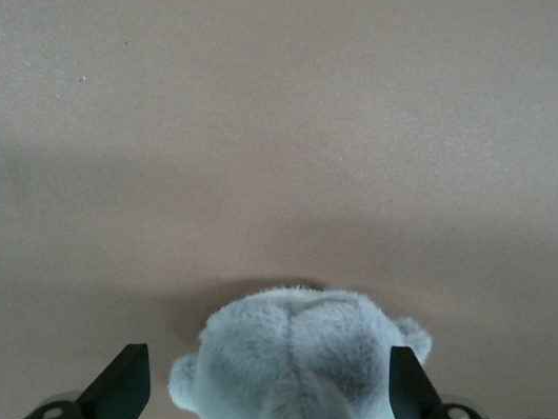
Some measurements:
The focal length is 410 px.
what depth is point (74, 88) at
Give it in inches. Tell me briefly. About 7.4 inches.
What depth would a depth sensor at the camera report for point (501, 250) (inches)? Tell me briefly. Estimated at 8.5 inches.
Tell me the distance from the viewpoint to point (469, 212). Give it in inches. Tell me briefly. It's roughly 8.3 inches from the lens.
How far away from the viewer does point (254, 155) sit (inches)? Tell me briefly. That's 7.8 inches.
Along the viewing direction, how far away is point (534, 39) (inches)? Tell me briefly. I'd say 8.0 inches.
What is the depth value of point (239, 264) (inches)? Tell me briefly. Maybe 8.0 inches.
